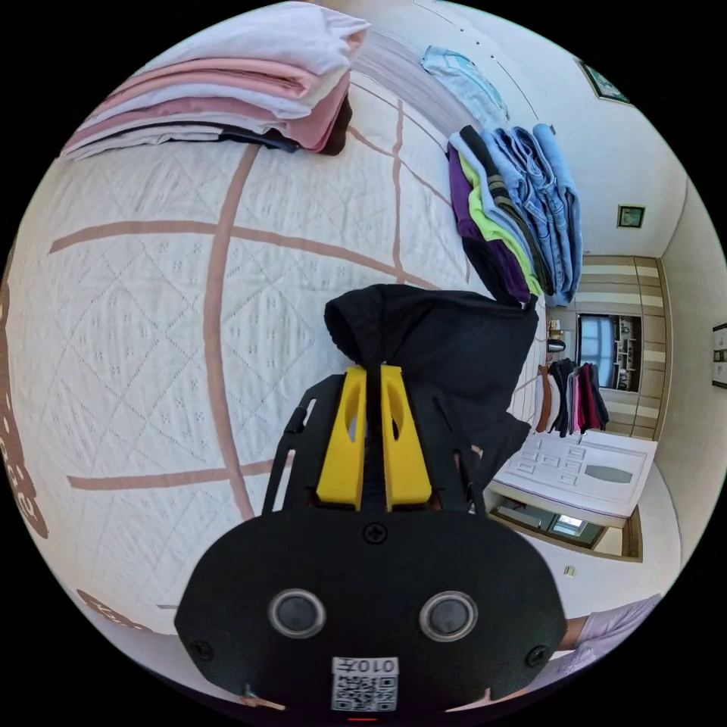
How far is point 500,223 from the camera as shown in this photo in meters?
0.246

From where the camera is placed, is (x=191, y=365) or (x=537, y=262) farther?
(x=537, y=262)

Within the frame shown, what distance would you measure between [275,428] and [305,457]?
0.335 ft

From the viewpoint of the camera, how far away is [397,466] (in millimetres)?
70

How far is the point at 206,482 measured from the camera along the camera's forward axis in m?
0.122

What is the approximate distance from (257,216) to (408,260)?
170 mm

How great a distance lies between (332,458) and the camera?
72 millimetres

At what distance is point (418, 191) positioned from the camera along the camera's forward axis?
234 millimetres

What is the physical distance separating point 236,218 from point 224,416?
0.492ft

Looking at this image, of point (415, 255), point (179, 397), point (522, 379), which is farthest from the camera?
point (522, 379)

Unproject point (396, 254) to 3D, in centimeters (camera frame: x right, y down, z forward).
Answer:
(3.4, -13.1, 21.7)

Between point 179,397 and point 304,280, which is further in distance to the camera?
point 304,280

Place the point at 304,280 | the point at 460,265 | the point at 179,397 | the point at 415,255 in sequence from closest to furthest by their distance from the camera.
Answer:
1. the point at 179,397
2. the point at 304,280
3. the point at 415,255
4. the point at 460,265

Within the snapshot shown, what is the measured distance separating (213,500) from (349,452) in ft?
0.490

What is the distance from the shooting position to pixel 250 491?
0.145 m

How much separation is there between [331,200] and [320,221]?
0.030m

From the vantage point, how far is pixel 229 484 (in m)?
0.134

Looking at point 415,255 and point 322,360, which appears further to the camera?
point 415,255

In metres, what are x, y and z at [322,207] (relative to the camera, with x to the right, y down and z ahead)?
(-0.041, -0.149, 0.158)

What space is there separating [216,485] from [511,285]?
2.006 feet

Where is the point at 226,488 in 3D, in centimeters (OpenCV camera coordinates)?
(-11.3, 9.6, 13.2)

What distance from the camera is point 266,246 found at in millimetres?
136

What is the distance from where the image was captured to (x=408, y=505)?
6.0 centimetres
